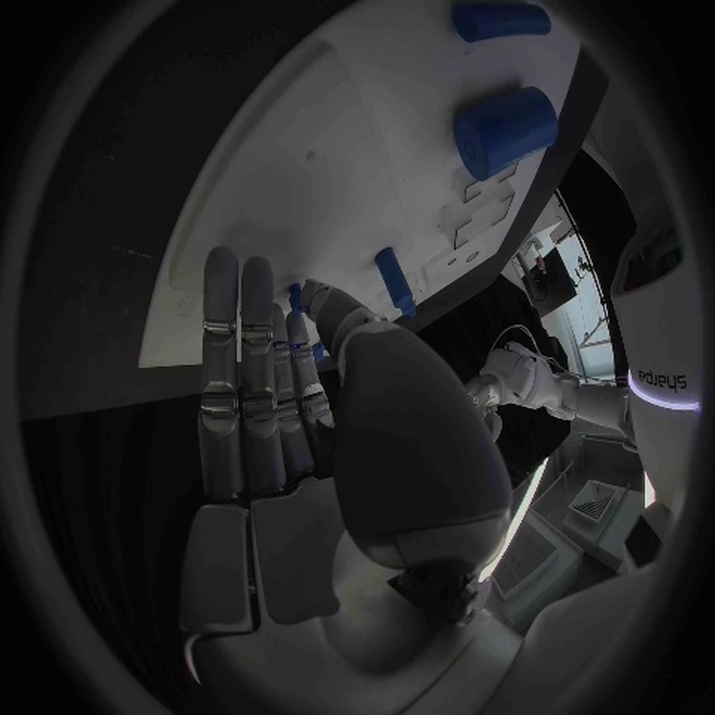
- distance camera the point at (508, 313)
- 110.3 cm.
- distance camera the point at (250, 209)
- 7.1 cm.
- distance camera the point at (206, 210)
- 6.3 cm.
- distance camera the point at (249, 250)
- 8.9 cm.
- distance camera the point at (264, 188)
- 6.7 cm.
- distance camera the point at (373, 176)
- 8.6 cm.
